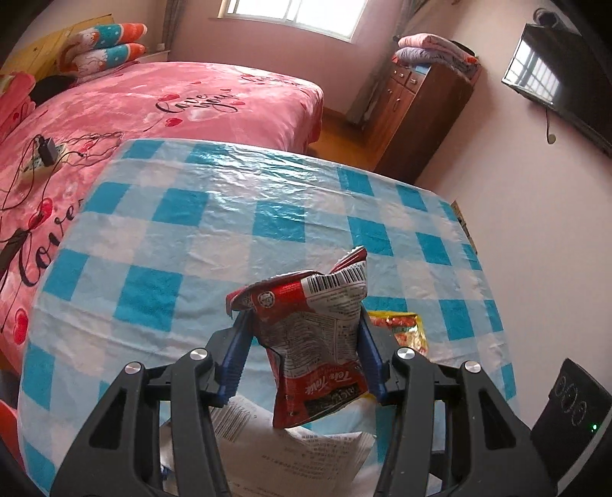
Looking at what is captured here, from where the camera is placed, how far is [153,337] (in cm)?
14.9

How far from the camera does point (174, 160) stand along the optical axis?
0.277 metres

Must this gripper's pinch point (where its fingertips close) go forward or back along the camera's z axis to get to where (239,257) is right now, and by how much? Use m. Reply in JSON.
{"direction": "forward", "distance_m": 0.086}

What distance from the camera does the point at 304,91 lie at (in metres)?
0.991

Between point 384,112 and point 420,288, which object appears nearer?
point 420,288

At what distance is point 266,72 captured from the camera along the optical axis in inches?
46.01

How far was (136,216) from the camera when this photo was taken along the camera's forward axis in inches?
8.19

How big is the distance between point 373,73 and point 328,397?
2.514 m

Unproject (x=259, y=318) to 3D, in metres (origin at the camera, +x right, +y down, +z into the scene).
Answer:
(-0.020, 0.032, 0.104)

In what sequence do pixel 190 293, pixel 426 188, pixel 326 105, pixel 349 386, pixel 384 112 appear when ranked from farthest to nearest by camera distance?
pixel 326 105 > pixel 384 112 > pixel 426 188 > pixel 190 293 > pixel 349 386

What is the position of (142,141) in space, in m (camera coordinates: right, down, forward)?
(-0.262, -0.177, 0.287)

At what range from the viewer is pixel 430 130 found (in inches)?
45.55

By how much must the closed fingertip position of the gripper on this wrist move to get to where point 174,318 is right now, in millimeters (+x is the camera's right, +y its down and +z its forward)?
(-104, 21, 33)

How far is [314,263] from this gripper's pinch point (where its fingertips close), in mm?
108

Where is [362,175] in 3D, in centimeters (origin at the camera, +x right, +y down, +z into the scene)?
(10.0, -12.4, 37.1)

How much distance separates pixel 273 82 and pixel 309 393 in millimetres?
1277

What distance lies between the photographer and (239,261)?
0.702 ft

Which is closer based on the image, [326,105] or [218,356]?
[218,356]

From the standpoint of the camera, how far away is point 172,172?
261mm

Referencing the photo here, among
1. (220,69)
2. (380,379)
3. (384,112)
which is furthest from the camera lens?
(384,112)

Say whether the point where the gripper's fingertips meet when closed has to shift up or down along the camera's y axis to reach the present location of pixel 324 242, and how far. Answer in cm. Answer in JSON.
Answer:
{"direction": "up", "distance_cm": 4.3}

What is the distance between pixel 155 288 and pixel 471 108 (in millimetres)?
1550

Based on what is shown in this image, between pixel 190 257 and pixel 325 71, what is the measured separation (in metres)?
2.441

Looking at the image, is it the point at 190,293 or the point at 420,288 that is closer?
the point at 190,293

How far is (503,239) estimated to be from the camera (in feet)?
2.169

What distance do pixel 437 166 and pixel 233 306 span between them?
1508 millimetres

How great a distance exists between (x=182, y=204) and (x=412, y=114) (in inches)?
55.01
